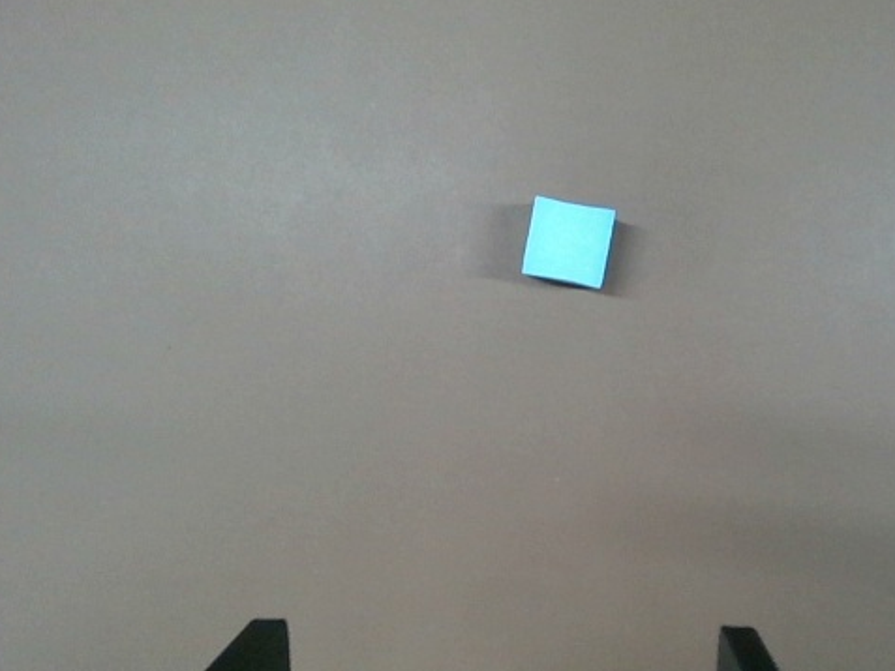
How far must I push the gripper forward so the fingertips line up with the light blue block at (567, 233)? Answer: Around 0.401 m forward.
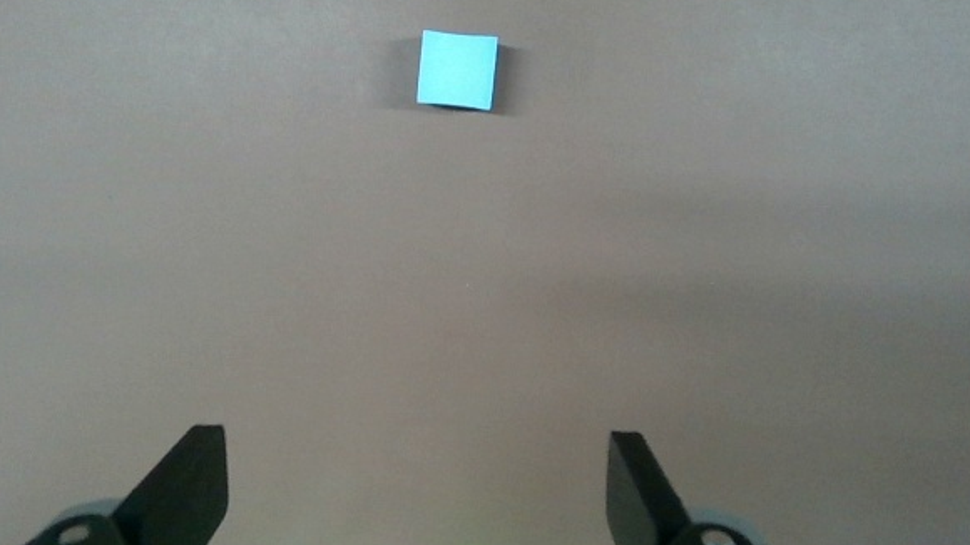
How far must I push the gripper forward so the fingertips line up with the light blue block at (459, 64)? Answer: Around 0.385 m forward.
